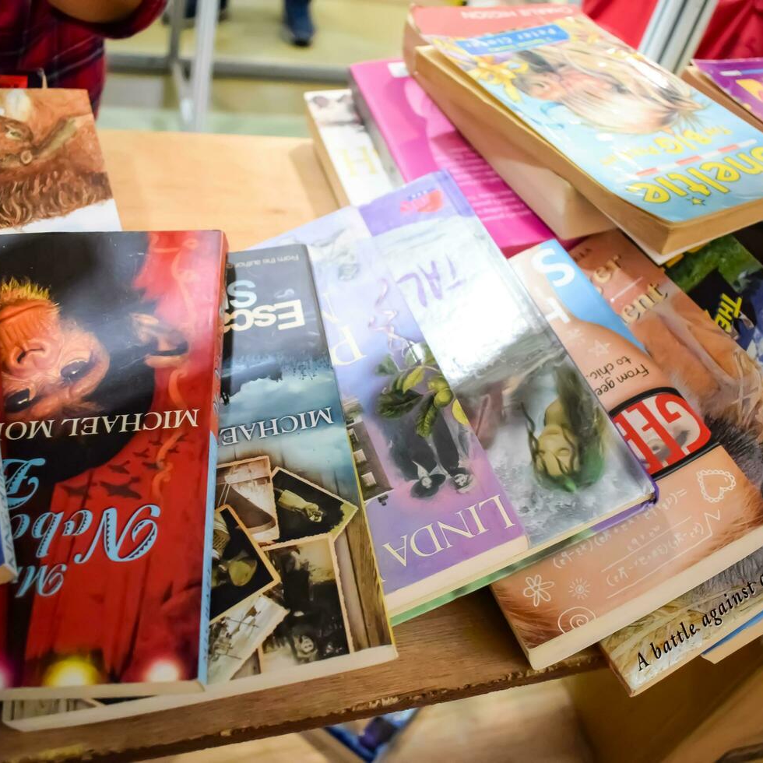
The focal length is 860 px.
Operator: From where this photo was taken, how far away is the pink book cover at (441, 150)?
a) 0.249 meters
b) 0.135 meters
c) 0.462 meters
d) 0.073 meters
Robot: c
